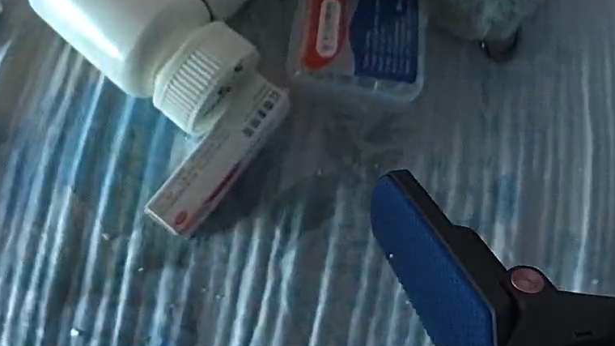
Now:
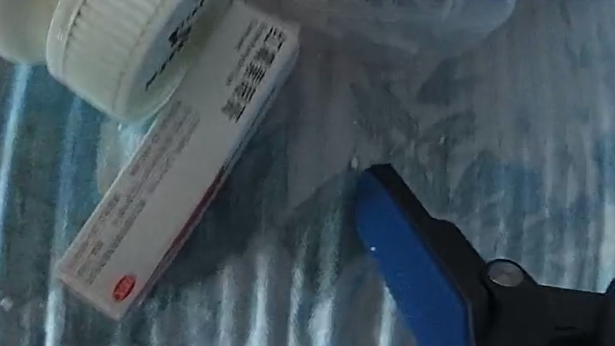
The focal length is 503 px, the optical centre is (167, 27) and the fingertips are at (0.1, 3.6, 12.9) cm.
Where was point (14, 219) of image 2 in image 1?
[116, 187]
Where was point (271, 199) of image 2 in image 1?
[268, 186]
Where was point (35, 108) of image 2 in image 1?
[136, 123]
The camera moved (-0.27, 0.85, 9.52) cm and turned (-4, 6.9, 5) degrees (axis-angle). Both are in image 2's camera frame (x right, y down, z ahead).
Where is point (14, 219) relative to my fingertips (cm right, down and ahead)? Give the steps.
Match in image 1: (116, 187)
Lens distortion: too large to triangulate
Depth ≈ 12.0 cm
Right of the camera ≈ -4.0 cm
Down from the camera ≈ 5.0 cm
From the fingertips = (right, down, depth) − fingertips = (-4.0, 5.0, 12.0) − (0.1, 3.6, 12.9) = (-4.1, 1.4, -0.9) cm
Between the fingers? maybe
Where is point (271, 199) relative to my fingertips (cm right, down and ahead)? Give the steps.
Match in image 1: (268, 186)
Lens distortion: small
Without the rotation = (268, 186) rotated by (4, -6.9, -5) degrees = (216, 139)
Disparity in y = 139 − 199 = -60 px
Pixels from centre = 139 − 27 = 112 px
Depth = (focal length × move down − pixels from centre × move ahead) ÷ disparity = (503 × 0.85 − 112 × 9.52) ÷ (-60) = (427.55 − 1066.24) ÷ (-60) = -638.69 ÷ (-60) = 10.6 cm
Right of the camera ≈ 2.3 cm
Down from the camera ≈ 3.9 cm
From the fingertips = (right, down, depth) − fingertips = (2.3, 3.9, 10.6) − (0.1, 3.6, 12.9) = (2.2, 0.3, -2.3) cm
Between the fingers? maybe
